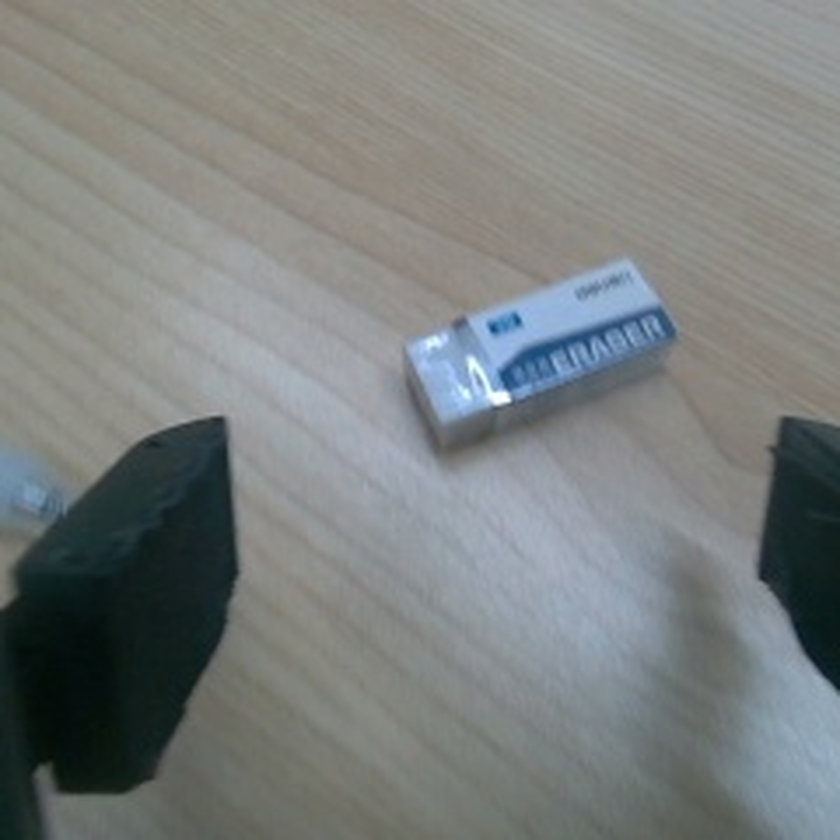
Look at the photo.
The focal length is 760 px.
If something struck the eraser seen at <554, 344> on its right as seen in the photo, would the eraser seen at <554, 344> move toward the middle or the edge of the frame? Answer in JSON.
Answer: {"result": "the middle"}
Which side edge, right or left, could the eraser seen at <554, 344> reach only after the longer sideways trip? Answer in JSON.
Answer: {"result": "left"}
